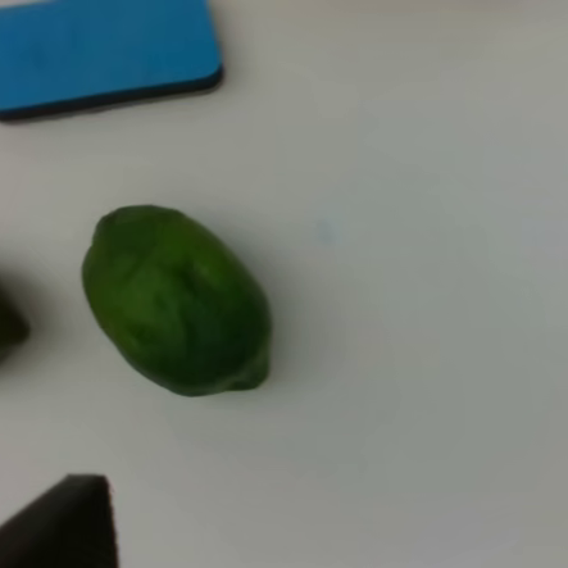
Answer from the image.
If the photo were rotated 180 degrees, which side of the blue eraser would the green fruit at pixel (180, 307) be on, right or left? left
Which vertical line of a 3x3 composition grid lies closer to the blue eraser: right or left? left
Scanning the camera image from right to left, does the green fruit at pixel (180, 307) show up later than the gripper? yes
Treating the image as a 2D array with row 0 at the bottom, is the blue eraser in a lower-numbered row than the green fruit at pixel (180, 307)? no
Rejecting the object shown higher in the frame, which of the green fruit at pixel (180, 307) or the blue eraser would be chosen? the green fruit
